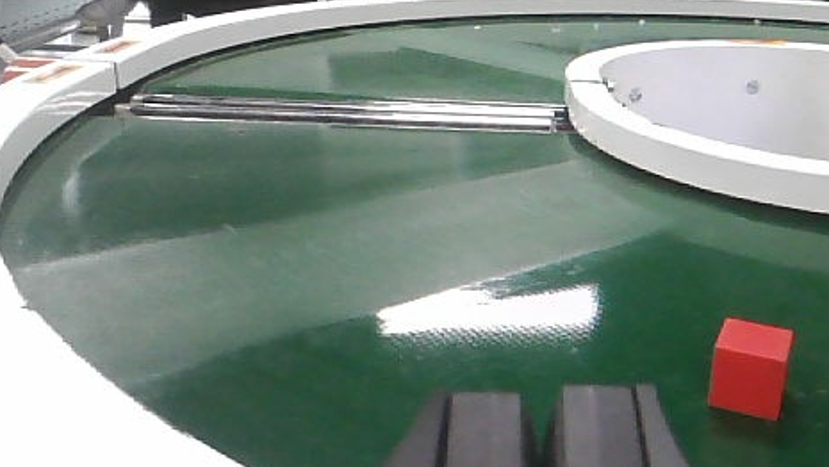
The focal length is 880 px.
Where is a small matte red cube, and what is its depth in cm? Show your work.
Pixel: (751, 352)
Opposite edges: (742, 413), (757, 323)
Apparent size = sqrt((757 - 742)**2 + (413 - 323)**2) = 91 px
Real size ~ 4.7 cm
Distance = focal length * real size / apparent size = 880 * 4.7 / 91 = 45.5 cm
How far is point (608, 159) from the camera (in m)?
0.84
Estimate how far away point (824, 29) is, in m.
1.71
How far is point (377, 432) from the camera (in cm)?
41.4
